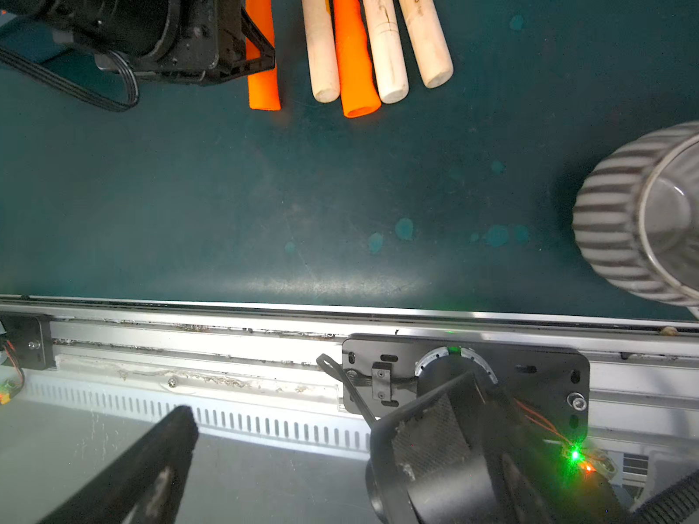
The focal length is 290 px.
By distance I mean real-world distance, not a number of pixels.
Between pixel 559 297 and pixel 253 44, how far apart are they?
0.953ft

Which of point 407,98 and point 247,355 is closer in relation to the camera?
point 407,98

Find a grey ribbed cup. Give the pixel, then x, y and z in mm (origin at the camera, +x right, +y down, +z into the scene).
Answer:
(632, 227), at (160, -18, 181)

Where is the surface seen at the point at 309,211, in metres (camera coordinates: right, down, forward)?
(-0.039, -0.045, 0.278)

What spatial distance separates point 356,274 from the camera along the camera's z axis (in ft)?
0.902

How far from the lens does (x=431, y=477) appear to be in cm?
13.6

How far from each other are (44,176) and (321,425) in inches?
17.19

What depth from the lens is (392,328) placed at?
274 mm

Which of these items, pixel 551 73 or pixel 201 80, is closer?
pixel 201 80

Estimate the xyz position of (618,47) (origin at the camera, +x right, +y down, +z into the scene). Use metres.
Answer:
(0.189, -0.142, 0.223)

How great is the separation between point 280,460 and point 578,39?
0.432 meters

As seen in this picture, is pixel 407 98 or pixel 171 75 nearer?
pixel 171 75

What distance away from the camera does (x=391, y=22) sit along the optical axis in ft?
0.757

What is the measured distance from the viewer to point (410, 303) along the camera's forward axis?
0.267 meters

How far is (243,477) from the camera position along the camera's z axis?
1.055 feet

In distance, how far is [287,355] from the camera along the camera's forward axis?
0.298m

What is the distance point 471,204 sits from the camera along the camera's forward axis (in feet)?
0.824

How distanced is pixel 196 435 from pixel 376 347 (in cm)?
18.6
